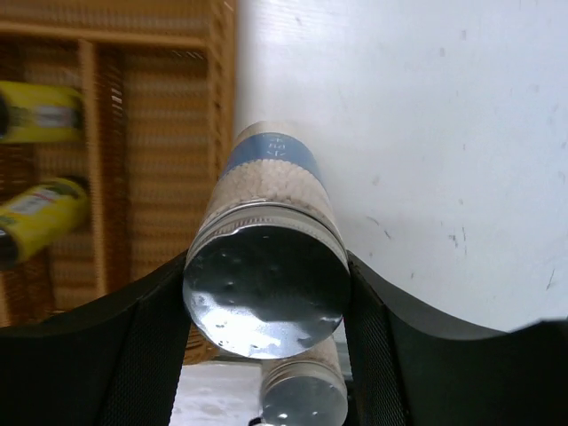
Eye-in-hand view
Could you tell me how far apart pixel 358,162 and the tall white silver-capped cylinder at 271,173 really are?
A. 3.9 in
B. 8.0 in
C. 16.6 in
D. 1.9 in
B.
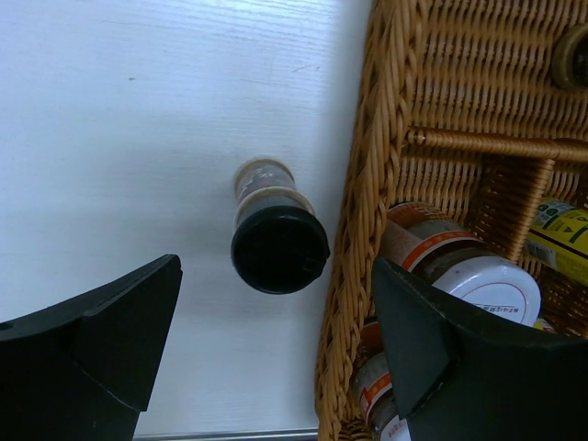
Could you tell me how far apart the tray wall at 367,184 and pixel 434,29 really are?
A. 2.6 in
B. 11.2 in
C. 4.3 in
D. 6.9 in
C.
